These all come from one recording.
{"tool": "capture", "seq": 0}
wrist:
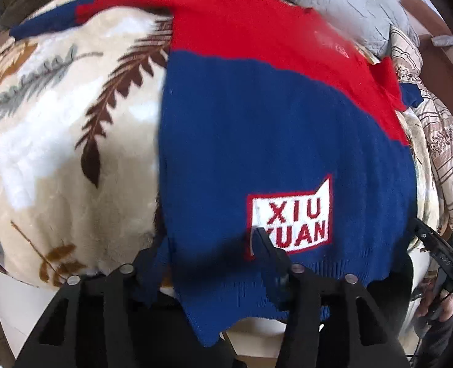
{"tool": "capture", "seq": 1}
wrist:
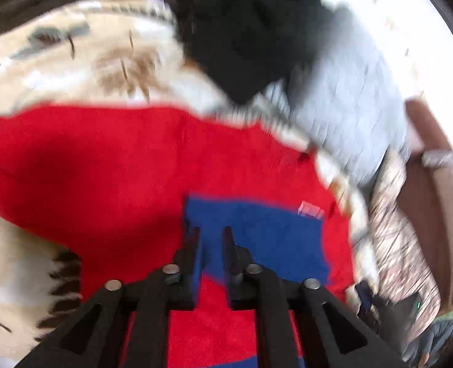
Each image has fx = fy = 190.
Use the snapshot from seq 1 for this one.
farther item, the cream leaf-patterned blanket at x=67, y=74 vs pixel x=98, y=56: pixel x=98, y=56
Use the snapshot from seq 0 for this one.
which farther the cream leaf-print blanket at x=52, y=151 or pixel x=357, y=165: pixel x=357, y=165
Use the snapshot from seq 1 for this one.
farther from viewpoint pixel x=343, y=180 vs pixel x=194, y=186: pixel x=343, y=180
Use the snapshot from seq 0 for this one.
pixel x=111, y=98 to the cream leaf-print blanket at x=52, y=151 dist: 6 centimetres
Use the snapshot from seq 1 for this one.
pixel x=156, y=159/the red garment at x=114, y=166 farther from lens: pixel x=156, y=159
